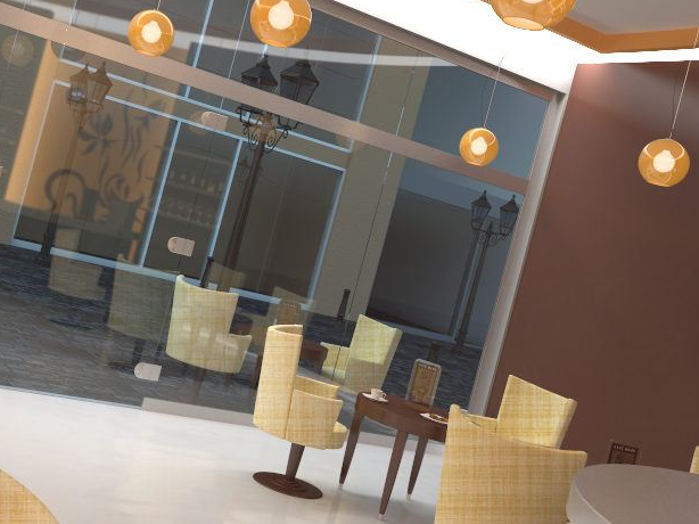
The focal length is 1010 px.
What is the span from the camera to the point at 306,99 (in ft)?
26.6

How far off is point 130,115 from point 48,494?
315 centimetres

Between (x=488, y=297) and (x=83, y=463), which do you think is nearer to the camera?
(x=83, y=463)

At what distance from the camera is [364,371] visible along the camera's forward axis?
8.82 metres

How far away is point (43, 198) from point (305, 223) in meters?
2.18

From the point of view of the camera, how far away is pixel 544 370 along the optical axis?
8982mm

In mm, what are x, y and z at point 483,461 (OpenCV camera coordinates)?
(608, 913, 4734)

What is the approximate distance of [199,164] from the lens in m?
7.70

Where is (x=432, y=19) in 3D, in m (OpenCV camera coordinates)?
(0.70, -2.04, 8.51)

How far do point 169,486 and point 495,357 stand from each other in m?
4.30

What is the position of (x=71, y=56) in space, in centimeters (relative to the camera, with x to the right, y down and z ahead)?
(-199, -147, 705)

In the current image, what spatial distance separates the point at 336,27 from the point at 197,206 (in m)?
1.86

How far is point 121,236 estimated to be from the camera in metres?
7.46

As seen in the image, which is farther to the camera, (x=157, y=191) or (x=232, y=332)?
(x=232, y=332)

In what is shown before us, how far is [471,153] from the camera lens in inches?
306

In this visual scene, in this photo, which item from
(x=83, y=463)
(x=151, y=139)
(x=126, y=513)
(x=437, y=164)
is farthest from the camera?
(x=437, y=164)

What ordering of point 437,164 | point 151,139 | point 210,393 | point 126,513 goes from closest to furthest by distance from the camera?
point 126,513, point 151,139, point 210,393, point 437,164

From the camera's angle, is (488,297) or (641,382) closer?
(641,382)

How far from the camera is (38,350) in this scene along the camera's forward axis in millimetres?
7263

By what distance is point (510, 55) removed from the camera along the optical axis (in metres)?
9.01

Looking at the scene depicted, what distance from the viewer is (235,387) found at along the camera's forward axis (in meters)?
8.17

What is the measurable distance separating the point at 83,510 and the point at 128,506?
323 mm

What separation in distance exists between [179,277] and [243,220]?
686 mm
